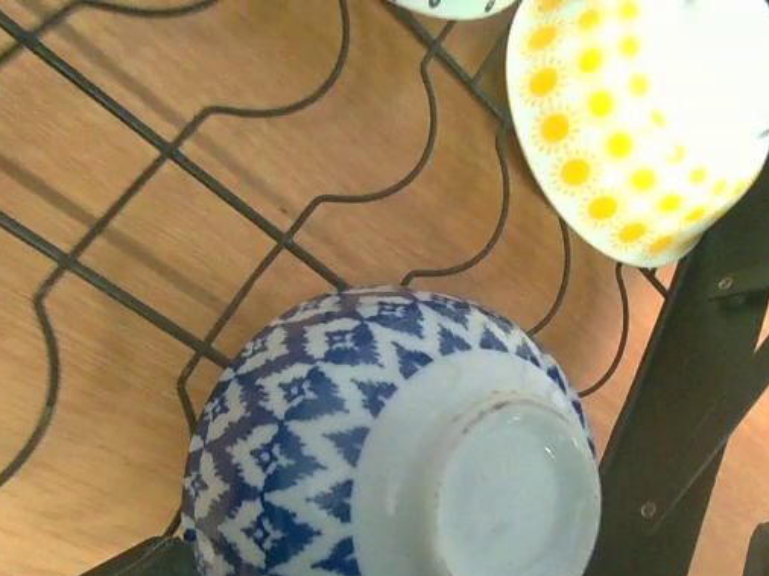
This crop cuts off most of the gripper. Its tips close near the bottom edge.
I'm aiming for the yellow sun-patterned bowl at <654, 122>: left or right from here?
Right, no doubt.
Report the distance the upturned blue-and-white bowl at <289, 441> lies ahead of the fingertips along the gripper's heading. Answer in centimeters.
I'd say 3.2 centimeters.
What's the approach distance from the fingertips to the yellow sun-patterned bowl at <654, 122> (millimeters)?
It's 136 millimeters.
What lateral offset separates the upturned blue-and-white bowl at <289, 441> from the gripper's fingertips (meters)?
0.037 meters left, roughly.
